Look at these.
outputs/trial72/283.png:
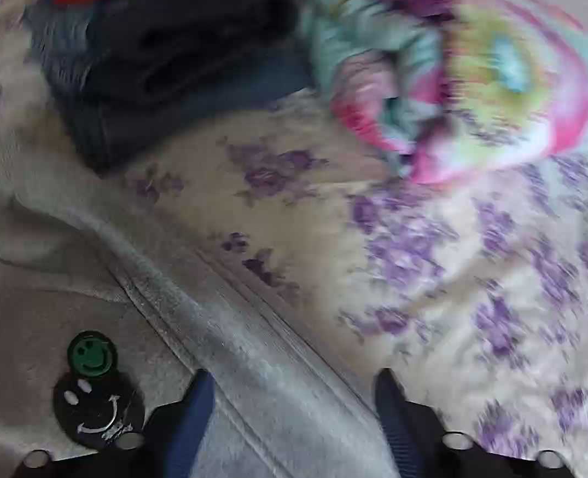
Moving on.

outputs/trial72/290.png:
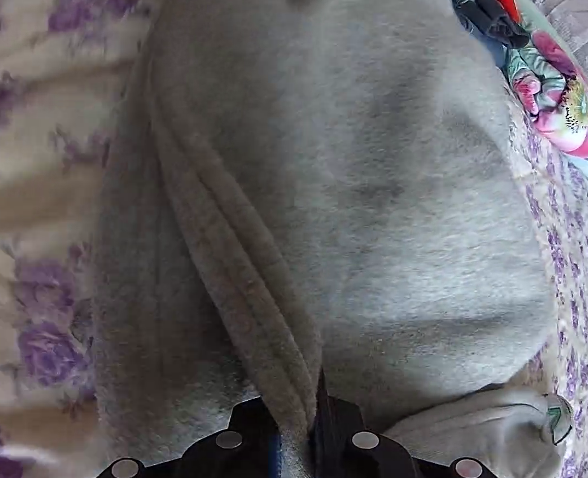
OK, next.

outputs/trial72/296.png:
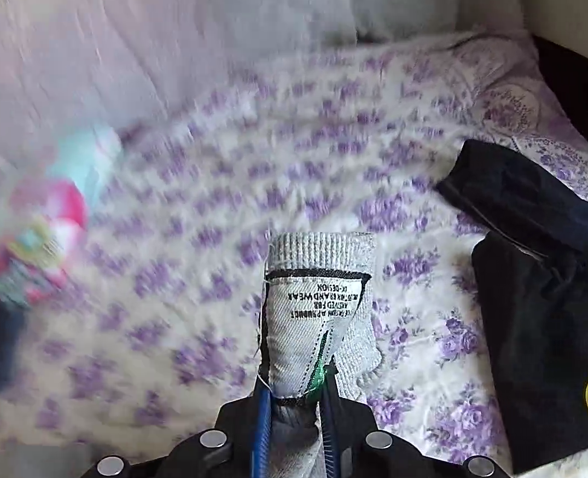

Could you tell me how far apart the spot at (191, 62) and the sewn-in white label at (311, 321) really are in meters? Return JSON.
{"result_m": 0.720}
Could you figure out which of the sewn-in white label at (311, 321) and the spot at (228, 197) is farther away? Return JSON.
{"result": "spot at (228, 197)"}
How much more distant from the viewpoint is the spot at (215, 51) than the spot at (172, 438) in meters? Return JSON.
{"result_m": 0.335}
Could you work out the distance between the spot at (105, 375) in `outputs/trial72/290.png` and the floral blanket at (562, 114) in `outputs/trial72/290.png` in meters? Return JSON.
{"result_m": 0.567}
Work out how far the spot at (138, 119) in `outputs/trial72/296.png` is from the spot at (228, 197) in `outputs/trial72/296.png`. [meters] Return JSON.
{"result_m": 0.406}
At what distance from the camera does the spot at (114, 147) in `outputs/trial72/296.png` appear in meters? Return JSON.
{"result_m": 0.693}
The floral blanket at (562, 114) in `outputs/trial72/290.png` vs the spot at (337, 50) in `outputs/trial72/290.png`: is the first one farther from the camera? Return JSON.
{"result": true}
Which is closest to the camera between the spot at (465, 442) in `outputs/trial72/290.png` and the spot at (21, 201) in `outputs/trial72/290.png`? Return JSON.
{"result": "spot at (21, 201) in `outputs/trial72/290.png`"}
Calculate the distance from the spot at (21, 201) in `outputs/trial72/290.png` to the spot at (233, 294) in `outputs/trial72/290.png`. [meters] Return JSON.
{"result_m": 0.104}
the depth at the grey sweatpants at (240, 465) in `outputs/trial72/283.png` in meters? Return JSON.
{"result_m": 0.125}
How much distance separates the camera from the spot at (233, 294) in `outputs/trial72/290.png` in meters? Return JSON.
{"result_m": 0.097}
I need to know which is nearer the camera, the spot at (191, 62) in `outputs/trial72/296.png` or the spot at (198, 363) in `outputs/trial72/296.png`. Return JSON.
{"result": "spot at (198, 363) in `outputs/trial72/296.png`"}
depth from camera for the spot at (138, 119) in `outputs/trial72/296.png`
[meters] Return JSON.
{"result_m": 0.729}
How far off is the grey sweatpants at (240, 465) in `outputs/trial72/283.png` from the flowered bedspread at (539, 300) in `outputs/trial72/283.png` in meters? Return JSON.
{"result_m": 0.221}
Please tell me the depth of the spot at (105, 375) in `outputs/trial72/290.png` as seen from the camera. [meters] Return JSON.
{"result_m": 0.098}
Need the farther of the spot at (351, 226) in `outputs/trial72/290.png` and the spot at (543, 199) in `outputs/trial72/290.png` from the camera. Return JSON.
{"result": "spot at (543, 199) in `outputs/trial72/290.png`"}
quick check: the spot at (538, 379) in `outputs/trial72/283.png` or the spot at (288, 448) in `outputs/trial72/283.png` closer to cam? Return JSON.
{"result": "spot at (288, 448) in `outputs/trial72/283.png`"}
